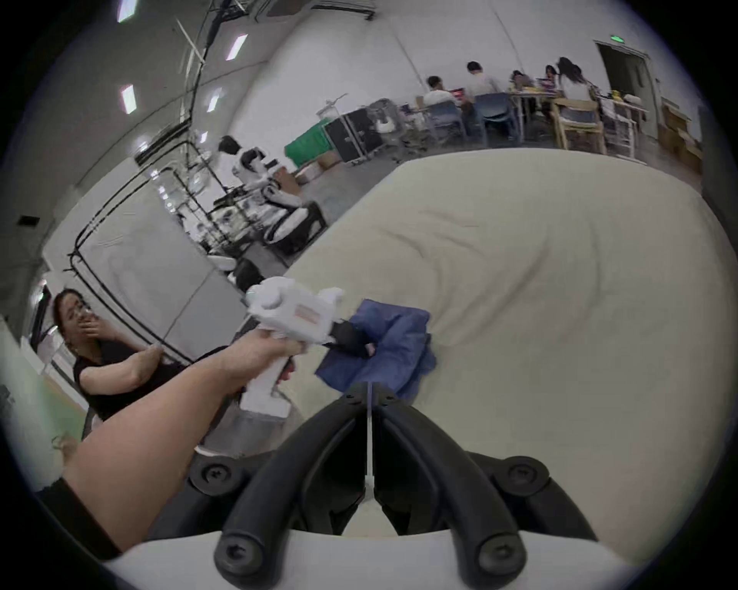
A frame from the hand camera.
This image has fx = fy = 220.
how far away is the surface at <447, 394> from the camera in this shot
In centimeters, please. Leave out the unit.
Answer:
31.5
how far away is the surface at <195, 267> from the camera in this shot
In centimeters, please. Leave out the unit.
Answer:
137.0
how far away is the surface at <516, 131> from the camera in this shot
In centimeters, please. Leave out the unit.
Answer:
195.1
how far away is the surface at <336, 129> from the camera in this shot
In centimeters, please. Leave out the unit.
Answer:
413.0
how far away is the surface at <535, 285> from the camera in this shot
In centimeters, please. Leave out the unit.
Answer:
35.7
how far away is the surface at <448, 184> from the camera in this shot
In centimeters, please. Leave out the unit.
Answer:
80.8
